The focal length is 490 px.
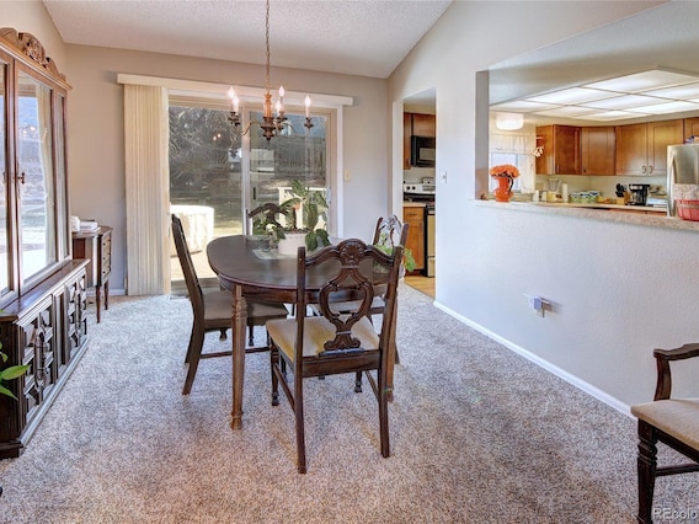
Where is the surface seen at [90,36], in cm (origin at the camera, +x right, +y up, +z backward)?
(-235, 205, -438)

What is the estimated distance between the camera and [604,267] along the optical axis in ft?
8.63

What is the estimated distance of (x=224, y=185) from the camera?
205 inches

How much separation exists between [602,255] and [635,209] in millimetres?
2779

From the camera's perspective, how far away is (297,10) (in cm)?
419

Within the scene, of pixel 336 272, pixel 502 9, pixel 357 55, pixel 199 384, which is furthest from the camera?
pixel 357 55

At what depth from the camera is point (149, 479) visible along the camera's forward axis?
186 centimetres

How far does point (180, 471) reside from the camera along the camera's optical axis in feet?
6.29

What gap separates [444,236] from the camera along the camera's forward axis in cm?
447

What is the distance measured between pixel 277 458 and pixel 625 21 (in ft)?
9.76

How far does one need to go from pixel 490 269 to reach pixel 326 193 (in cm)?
246

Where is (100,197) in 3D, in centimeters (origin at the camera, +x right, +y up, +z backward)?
(-242, 63, -470)

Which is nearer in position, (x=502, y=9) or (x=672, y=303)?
(x=672, y=303)

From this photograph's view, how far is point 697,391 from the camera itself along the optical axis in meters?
2.17

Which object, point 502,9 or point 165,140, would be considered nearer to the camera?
point 502,9

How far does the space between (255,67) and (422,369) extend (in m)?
3.66

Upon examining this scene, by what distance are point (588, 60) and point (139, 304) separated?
4.45 meters

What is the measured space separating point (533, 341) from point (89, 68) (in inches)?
178

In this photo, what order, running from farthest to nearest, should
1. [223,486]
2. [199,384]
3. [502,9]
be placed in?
[502,9] → [199,384] → [223,486]

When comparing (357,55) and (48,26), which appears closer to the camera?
(48,26)

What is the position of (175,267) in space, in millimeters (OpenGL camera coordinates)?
(-1942, -61, -5410)

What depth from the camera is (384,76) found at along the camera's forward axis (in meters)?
5.58

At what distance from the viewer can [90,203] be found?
469cm
